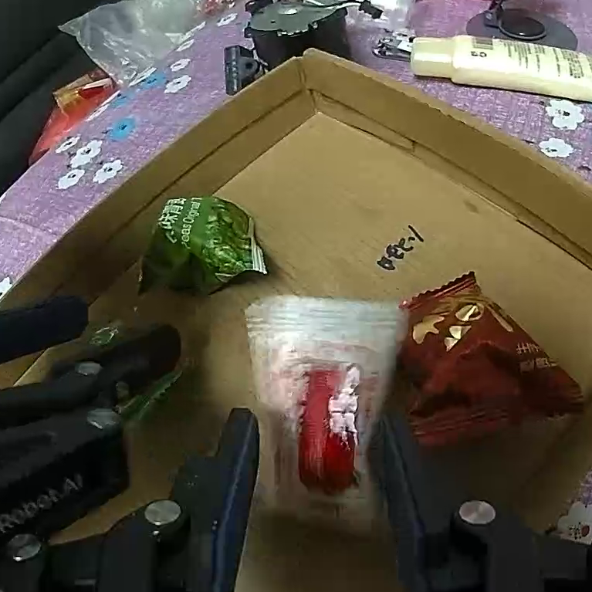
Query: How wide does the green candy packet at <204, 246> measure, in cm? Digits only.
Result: 4.2
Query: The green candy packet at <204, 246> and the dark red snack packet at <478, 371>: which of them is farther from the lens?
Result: green candy packet
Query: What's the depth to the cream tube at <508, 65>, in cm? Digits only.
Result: 22.6
